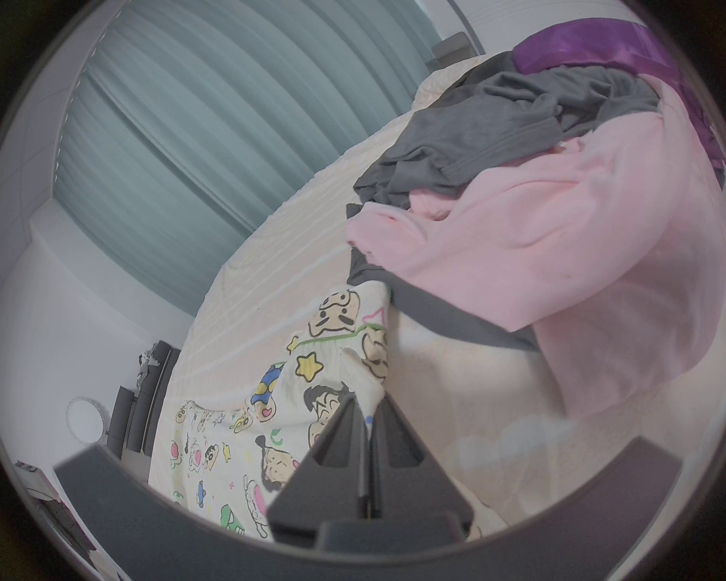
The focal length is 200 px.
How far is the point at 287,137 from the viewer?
3.010 ft

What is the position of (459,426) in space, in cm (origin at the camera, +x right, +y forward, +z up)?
(5.0, 8.2, -6.9)

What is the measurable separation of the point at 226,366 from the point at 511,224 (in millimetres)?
401

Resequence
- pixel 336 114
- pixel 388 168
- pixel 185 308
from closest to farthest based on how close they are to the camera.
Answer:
pixel 388 168, pixel 336 114, pixel 185 308

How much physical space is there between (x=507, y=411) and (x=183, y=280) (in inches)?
91.05

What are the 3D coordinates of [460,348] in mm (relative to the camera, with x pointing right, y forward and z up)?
(57, 106, -34)

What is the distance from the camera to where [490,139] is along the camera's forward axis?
84 millimetres

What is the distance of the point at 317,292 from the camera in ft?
0.755

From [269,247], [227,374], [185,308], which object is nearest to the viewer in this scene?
[227,374]

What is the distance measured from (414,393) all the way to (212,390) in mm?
364

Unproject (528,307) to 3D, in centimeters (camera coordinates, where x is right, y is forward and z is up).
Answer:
(7.0, 6.8, -0.7)

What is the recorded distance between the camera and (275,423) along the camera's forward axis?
0.415 ft

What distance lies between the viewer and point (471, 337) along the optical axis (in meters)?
0.102

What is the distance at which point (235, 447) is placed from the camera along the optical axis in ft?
0.444

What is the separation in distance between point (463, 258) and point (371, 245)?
0.075 meters

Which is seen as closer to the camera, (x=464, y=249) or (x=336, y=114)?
(x=464, y=249)

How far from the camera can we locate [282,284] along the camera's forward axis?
309mm

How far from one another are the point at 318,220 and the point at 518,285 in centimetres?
38.4

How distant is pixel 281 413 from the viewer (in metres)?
0.127

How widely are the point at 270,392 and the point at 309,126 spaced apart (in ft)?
4.220

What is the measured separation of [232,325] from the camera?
36.9cm

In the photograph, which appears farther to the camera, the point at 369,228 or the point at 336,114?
the point at 336,114

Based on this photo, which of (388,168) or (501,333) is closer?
(501,333)
